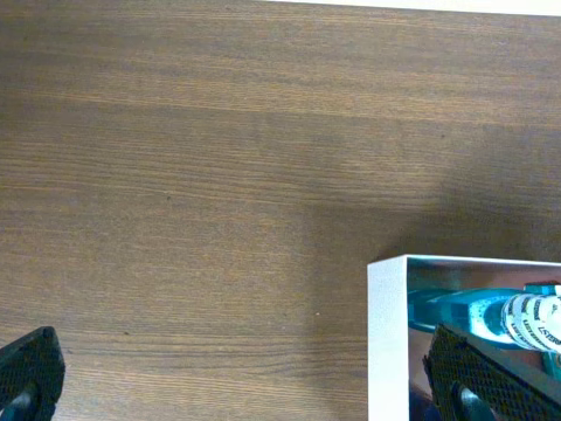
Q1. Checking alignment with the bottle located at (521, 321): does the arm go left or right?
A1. Right.

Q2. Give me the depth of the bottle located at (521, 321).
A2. 8.8 in.

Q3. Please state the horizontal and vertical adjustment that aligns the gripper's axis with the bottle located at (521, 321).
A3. 6.4 in right, 3.3 in down.

